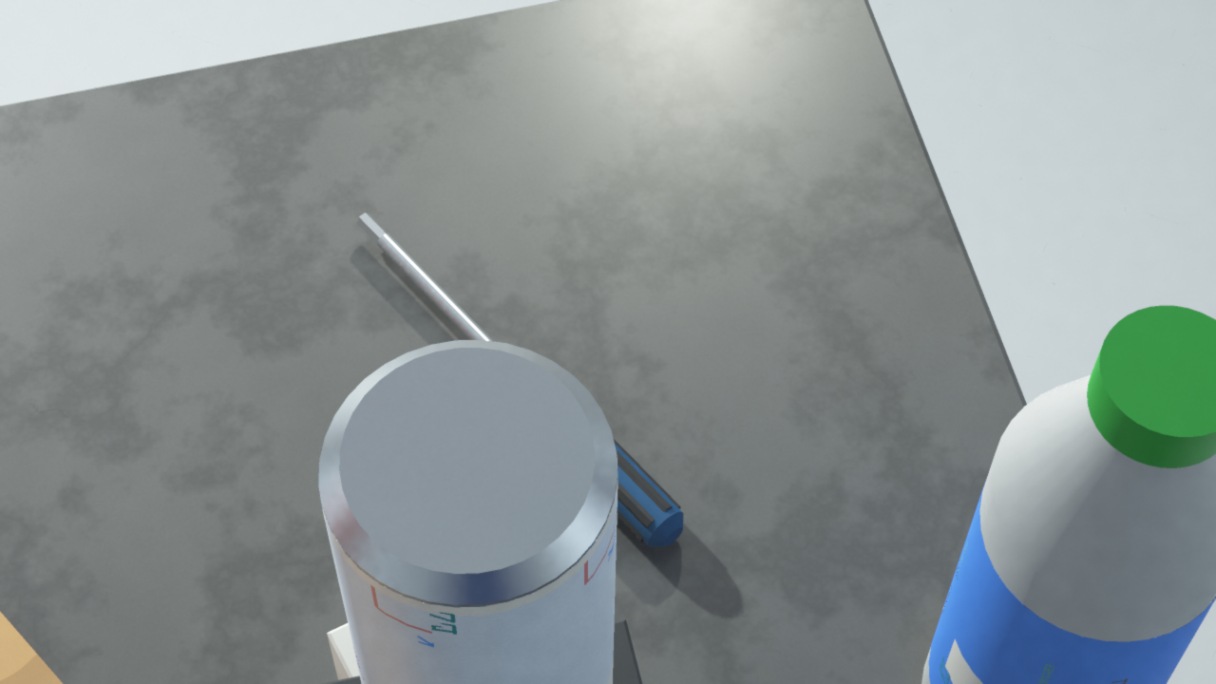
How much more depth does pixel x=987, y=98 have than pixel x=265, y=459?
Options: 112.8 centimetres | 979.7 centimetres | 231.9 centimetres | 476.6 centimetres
112.8 centimetres
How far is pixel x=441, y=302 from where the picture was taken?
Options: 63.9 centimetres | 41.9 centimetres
63.9 centimetres
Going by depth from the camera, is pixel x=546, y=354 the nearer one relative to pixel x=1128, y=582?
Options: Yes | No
No
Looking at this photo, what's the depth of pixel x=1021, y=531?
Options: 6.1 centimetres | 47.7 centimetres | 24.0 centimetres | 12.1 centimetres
47.7 centimetres
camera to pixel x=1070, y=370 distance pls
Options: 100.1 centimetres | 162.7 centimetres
162.7 centimetres
